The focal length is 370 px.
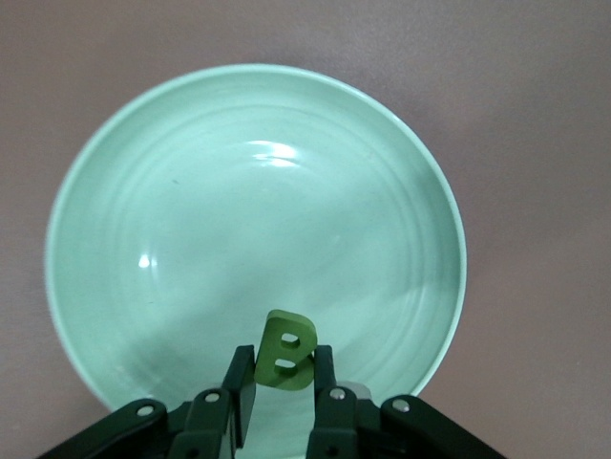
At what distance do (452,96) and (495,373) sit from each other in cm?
16.1

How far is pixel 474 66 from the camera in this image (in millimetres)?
185

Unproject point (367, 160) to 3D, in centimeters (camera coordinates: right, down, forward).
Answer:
(3.0, -3.5, 18.4)

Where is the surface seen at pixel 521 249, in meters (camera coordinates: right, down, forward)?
(0.119, 0.010, 0.205)

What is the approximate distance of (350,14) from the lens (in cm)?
17.8

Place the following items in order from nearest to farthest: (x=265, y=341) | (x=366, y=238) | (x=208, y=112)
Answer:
(x=265, y=341) < (x=208, y=112) < (x=366, y=238)

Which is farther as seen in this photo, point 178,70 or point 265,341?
point 178,70

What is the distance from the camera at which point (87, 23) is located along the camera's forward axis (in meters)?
0.17

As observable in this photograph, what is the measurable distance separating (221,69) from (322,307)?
0.416 feet

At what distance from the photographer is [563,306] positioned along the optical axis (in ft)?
0.70

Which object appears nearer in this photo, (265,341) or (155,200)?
(265,341)

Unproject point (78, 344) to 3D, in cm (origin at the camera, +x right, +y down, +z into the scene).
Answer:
(-11.1, 5.5, 17.8)

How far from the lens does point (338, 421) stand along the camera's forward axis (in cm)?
10.2

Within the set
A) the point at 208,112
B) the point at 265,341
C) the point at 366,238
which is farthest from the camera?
the point at 366,238

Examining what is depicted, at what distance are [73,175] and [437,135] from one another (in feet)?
0.57

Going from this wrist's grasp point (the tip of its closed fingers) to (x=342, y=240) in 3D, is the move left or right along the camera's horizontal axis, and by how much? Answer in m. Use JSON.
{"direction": "right", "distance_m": 0.029}

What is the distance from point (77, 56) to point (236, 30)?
0.253ft

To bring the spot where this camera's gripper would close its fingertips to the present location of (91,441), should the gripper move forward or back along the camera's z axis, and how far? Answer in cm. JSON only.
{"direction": "back", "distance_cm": 6.8}

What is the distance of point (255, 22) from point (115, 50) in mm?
69

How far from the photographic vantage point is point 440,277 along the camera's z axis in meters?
0.19

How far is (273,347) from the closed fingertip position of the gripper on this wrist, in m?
0.02

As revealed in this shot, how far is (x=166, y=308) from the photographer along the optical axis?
198 millimetres

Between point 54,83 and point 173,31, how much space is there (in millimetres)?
63

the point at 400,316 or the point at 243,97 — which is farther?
the point at 400,316

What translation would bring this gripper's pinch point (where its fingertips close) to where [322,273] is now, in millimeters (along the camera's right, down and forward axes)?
(19, -37, 34)

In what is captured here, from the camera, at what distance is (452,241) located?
17.8 cm

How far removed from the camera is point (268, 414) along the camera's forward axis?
0.667 ft
